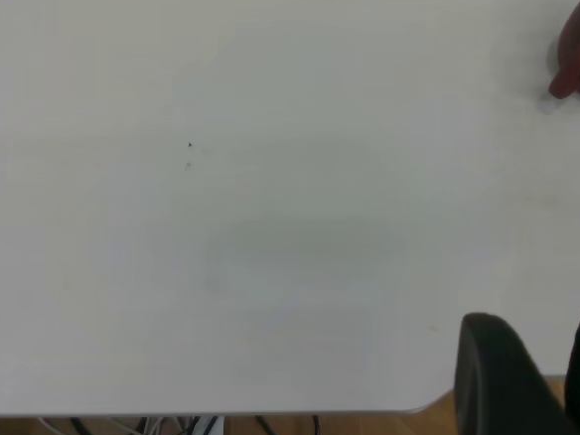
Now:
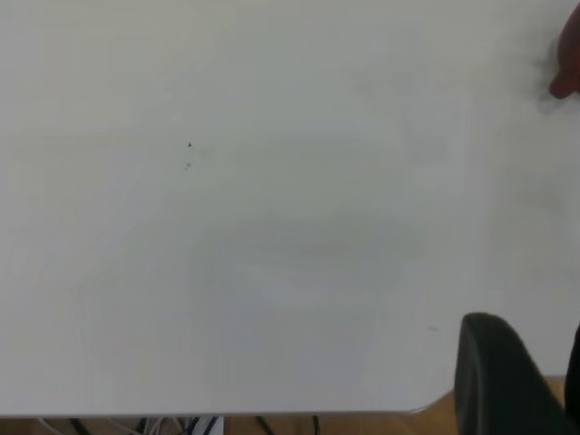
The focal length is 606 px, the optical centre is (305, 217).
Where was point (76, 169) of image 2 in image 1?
[76, 169]
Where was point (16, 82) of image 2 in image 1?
[16, 82]
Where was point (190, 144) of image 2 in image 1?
[190, 143]
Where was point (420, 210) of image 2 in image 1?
[420, 210]
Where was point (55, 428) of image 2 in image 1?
[55, 428]
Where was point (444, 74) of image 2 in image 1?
[444, 75]
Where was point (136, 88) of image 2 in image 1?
[136, 88]
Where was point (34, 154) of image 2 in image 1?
[34, 154]
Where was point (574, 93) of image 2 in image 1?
[574, 93]
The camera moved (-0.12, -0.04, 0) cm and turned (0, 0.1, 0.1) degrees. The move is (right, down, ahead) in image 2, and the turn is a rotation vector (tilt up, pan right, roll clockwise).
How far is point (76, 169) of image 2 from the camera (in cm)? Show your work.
In image 1: (76, 169)
Lens distortion: small
Corrected for the turn = (76, 169) rotated by (0, -0.1, -0.1) degrees = (75, 169)
Disparity in x = 75 - 76 = -1 px, too small to triangulate
Depth ~ 54.1 cm
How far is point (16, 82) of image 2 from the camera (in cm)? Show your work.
In image 1: (16, 82)
Lens distortion: small
Corrected for the turn = (16, 82) rotated by (0, -0.1, -0.1) degrees = (14, 82)
Disparity in x = 14 - 16 = -2 px, too small to triangulate
Depth ~ 58.4 cm
